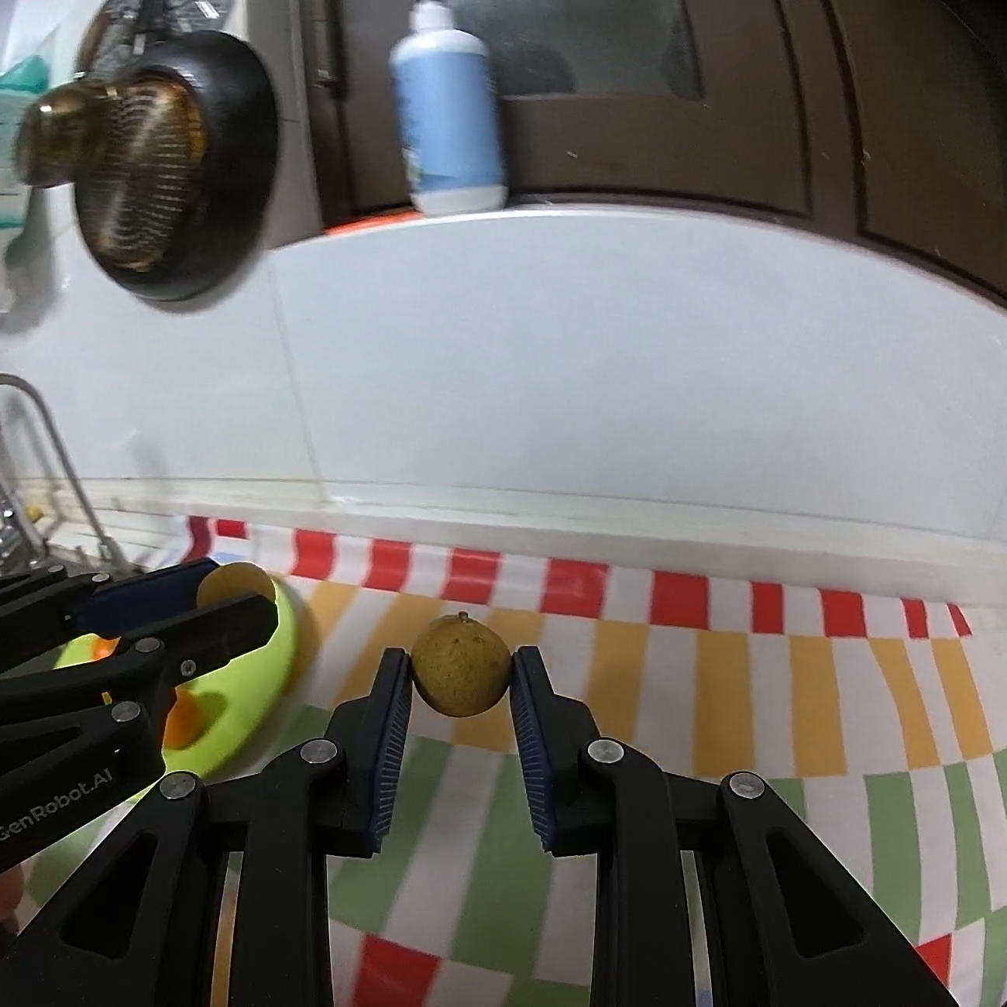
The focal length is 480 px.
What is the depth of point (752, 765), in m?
0.200
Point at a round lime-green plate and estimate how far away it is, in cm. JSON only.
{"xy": [240, 694], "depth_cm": 26.3}
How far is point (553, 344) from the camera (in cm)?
26.2
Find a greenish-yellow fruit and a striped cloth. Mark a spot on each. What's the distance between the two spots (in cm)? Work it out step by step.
Greenish-yellow fruit: at (459, 658), depth ≈ 11.3 cm
Striped cloth: at (847, 697), depth ≈ 21.4 cm
Gap across the image ≈ 25.5 cm
Depth gap = 21.4 − 11.3 = 10.1 cm
Distance = √(gap across the image² + depth gap²) = √(25.5² + 10.1²) = 27.4 cm
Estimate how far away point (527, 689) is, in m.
0.097
